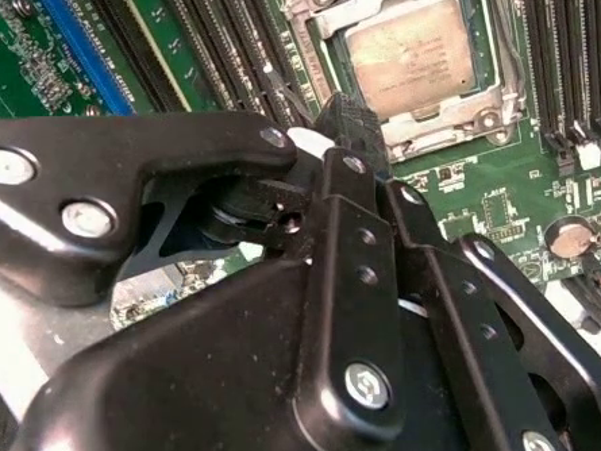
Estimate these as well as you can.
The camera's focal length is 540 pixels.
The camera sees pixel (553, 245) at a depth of 25.8 centimeters.
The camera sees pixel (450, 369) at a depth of 8.8 centimeters.
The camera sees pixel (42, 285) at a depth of 7.4 centimeters.
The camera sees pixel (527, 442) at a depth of 7.4 centimeters.
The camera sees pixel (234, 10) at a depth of 19.4 centimeters.
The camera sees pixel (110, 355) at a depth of 6.4 centimeters.
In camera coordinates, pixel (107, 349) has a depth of 6.5 centimeters.
